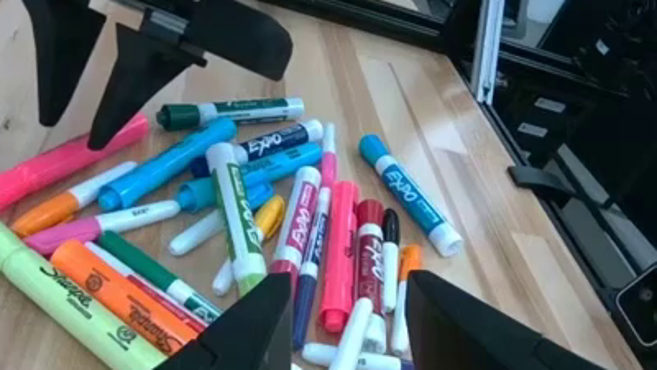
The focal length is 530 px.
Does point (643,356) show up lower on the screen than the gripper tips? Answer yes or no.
Yes
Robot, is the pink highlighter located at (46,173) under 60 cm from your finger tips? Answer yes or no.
Yes
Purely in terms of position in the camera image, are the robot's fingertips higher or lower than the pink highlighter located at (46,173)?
Lower
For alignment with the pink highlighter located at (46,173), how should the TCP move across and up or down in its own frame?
Left 15.2 cm, then down 2.7 cm
